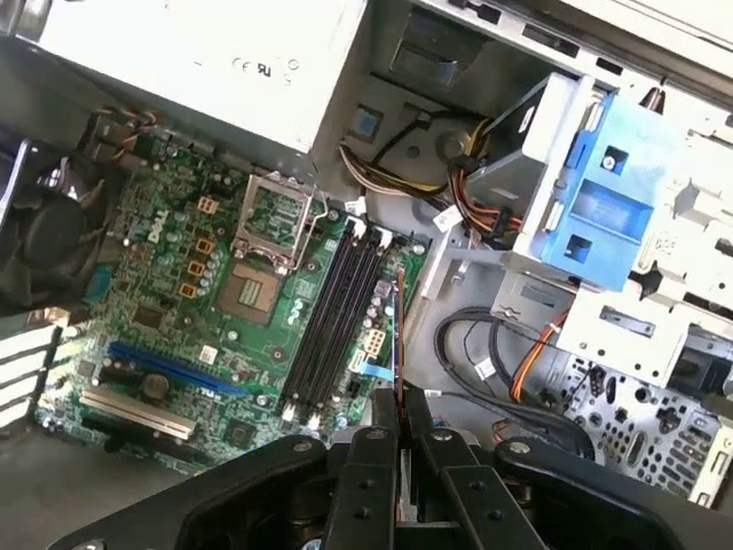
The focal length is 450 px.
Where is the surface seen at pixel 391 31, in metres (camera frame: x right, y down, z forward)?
(0.013, -0.137, 0.247)

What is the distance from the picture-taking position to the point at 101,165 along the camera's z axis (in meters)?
0.264

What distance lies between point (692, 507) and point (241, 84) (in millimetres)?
214

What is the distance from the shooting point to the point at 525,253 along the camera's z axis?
0.215 meters

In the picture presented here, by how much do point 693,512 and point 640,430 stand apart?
233 mm

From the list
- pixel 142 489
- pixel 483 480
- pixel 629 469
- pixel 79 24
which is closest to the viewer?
pixel 483 480

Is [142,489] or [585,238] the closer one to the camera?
[585,238]

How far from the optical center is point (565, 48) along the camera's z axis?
0.663ft

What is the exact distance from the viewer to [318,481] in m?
0.104

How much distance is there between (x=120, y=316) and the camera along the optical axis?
1.149ft

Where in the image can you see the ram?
[397,332]

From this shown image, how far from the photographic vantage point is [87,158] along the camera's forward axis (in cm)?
25.0

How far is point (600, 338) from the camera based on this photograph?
21.9cm

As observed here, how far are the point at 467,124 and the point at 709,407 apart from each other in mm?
250

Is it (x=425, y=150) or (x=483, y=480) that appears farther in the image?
(x=425, y=150)

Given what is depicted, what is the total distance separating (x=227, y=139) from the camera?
0.269 meters

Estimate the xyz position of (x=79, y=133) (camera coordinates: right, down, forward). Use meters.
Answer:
(-0.175, -0.089, 0.272)

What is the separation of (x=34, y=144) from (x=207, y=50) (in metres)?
0.091
